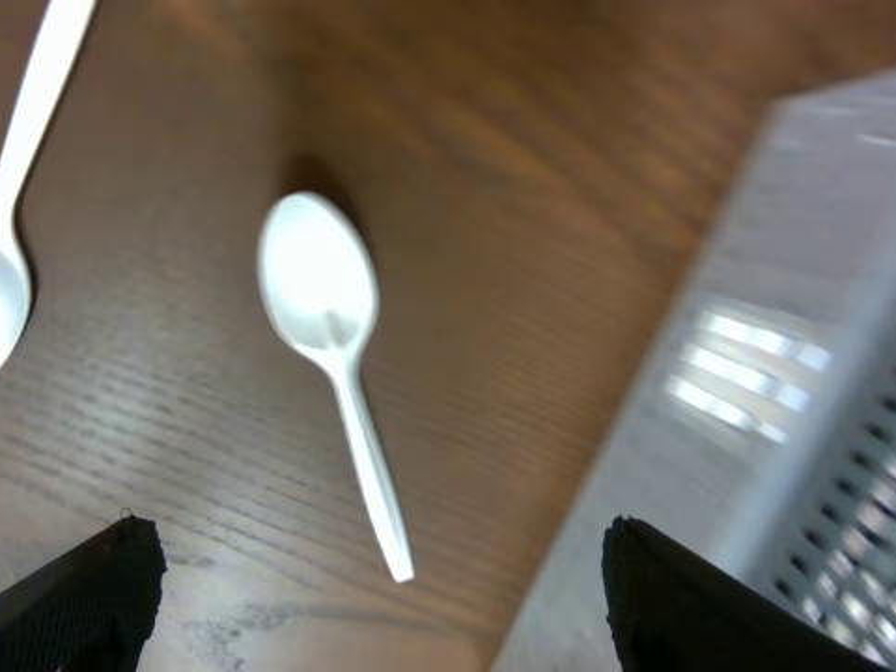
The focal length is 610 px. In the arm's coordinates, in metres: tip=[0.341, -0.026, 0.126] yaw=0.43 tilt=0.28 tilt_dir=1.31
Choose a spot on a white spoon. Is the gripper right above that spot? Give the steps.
White spoon: pixel (320, 290)
Where the gripper would land: (308, 345)
Error right in the picture: about 0.004 m
Error up in the picture: about 0.019 m
Picture right, in the arm's axes = (cos(yaw), sin(yaw)) = (cos(0.43), sin(0.43)) = (0.909, 0.417)
Picture up, in the arm's axes = (-sin(yaw), cos(yaw)) = (-0.417, 0.909)
Move = error right * picture right + error up * picture up = 0.004 * (0.909, 0.417) + 0.019 * (-0.417, 0.909) = (-0.004, 0.019) m
Target = tip + move = (0.341, -0.026) + (-0.004, 0.019) = (0.337, -0.007) m
Distance to move = sqrt((-0.004)^2 + 0.019^2) = 0.019 m
Lined up (within 0.02 m)? 0.019 < 0.02, so yes
